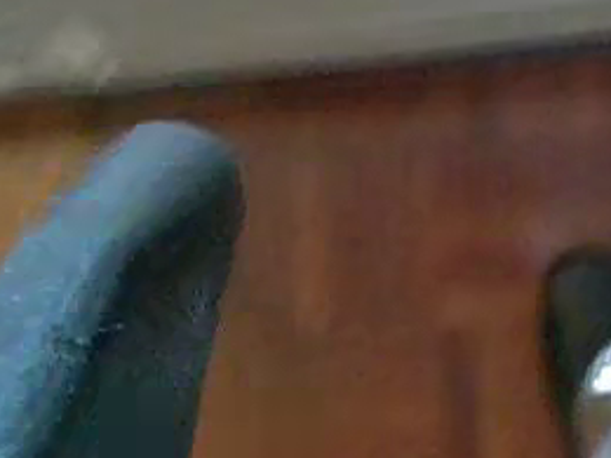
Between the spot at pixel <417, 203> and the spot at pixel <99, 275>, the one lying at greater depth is the spot at pixel <417, 203>.
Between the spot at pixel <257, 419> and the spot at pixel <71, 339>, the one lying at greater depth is the spot at pixel <257, 419>.
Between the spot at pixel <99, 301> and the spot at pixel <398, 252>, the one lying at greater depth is the spot at pixel <398, 252>.
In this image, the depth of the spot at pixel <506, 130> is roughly 643 mm.
